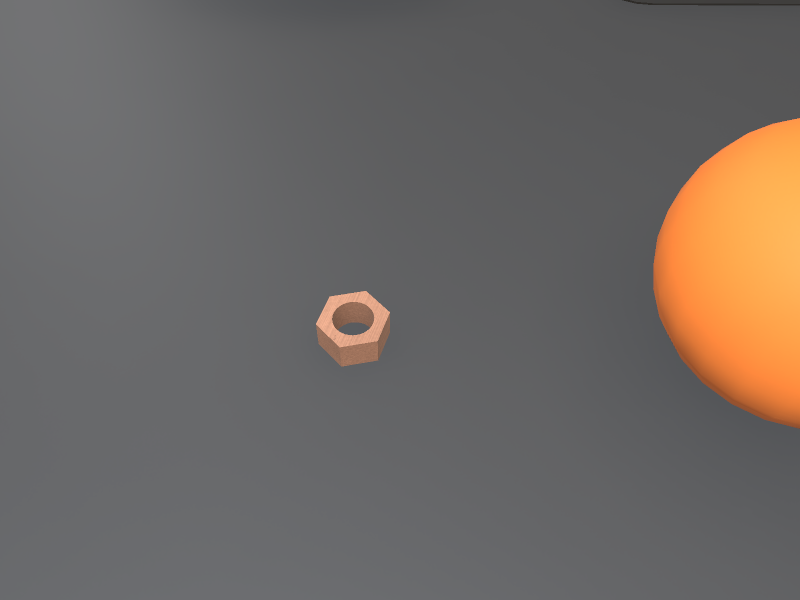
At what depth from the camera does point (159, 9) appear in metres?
0.35

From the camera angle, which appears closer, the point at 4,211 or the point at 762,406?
the point at 762,406

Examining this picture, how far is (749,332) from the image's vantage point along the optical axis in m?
0.17

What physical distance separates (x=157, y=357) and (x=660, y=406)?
149 mm

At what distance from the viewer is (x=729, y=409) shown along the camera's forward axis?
0.700ft

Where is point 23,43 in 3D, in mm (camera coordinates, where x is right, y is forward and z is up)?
(-166, 328, 113)

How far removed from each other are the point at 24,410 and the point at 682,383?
7.49 inches

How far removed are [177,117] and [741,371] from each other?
0.23m

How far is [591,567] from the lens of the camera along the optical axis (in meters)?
0.18

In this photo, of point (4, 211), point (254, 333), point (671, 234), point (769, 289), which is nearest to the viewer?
point (769, 289)

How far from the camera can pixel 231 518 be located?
0.19 m

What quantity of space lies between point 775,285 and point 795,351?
16 mm

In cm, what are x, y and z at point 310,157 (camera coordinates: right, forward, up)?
(-3.4, 28.1, 5.4)

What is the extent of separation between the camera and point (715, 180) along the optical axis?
18.4 centimetres

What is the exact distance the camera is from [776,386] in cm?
17.5

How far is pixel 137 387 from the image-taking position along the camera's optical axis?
21.7cm

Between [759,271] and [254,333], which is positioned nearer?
[759,271]

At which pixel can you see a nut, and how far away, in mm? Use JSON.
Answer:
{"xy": [352, 313], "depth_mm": 229}
